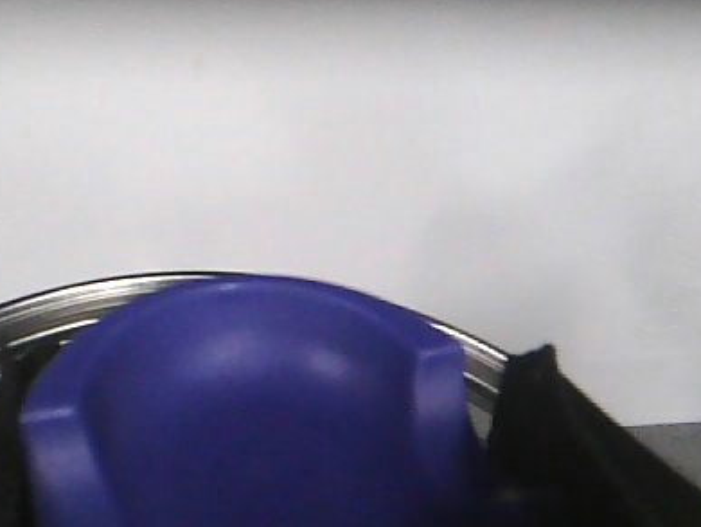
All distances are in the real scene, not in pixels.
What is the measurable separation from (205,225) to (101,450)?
0.324 m

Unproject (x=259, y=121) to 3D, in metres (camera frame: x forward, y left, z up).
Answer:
(0.392, 0.041, 0.063)

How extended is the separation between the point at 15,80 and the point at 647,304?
13.65 inches

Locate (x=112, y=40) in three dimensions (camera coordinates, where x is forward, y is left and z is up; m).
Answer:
(0.357, 0.099, 0.092)

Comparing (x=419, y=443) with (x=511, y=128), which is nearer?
(x=419, y=443)

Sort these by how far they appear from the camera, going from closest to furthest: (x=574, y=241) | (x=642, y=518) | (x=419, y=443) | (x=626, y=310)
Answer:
(x=642, y=518) < (x=419, y=443) < (x=574, y=241) < (x=626, y=310)

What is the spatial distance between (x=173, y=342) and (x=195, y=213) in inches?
12.01

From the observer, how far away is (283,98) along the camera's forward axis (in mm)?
388

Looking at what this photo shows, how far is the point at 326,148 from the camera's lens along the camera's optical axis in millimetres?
407

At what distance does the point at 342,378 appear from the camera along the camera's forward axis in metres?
0.115

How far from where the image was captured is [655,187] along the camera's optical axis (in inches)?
18.03

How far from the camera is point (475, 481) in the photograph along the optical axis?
0.343 feet

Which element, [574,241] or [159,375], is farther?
[574,241]

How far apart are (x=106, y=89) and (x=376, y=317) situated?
11.22 inches

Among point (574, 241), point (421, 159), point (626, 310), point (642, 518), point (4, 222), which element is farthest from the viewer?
point (626, 310)

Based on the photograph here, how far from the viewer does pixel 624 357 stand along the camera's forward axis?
51.9 cm

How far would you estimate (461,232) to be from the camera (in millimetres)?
449

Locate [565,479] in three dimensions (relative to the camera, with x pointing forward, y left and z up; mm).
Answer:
(87, -20, -20)

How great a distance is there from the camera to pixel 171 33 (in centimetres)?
36.1

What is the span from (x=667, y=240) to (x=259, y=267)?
214 millimetres

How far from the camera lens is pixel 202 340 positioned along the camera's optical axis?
0.114 metres
